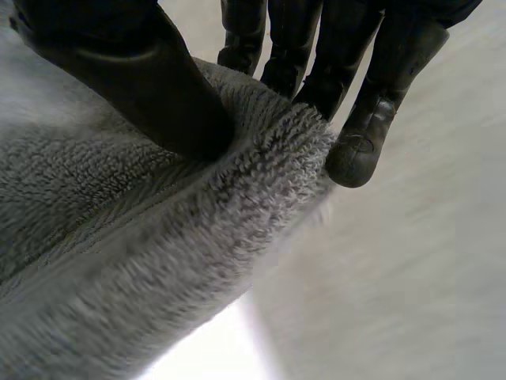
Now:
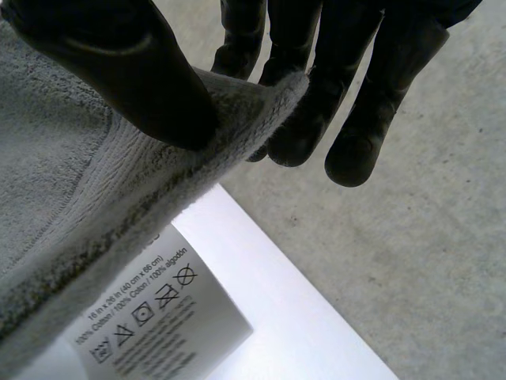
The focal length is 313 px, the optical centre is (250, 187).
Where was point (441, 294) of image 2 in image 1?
[365, 353]
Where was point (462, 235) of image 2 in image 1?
[410, 301]
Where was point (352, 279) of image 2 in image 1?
[283, 304]
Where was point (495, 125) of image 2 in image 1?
[486, 200]
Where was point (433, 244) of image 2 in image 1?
[377, 299]
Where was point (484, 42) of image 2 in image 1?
out of view
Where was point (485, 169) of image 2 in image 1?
[458, 242]
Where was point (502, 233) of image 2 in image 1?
[449, 314]
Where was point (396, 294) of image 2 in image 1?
[321, 335]
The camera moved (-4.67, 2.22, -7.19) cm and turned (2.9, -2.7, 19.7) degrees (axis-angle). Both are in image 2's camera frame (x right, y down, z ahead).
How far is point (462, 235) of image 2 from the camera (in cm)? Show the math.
In image 1: (410, 301)
Lens distortion: small
Without the rotation = (410, 301) rotated by (-2.9, 2.7, -19.7) degrees = (465, 256)
Shift in y = 256 - 235 = 21 px
Pixels from centre = 256 - 187 = 69 px
Depth = (focal length × move down - pixels from centre × move ahead) / shift = (313 × 2.22 - 69 × (-7.19)) / 21 = (694.86 - (-496.11)) / 21 = 1190.97 / 21 = 56.7 cm
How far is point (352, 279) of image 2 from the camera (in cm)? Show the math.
In image 1: (283, 304)
Lens distortion: small
Without the rotation = (283, 304) rotated by (-2.9, 2.7, -19.7) degrees = (340, 302)
Shift in y = 302 - 279 = 23 px
Pixels from centre = 302 - 187 = 115 px
Depth = (focal length × move down - pixels from centre × move ahead) / shift = (313 × 2.22 - 115 × (-7.19)) / 23 = (694.86 - (-826.85)) / 23 = 1521.71 / 23 = 66.2 cm
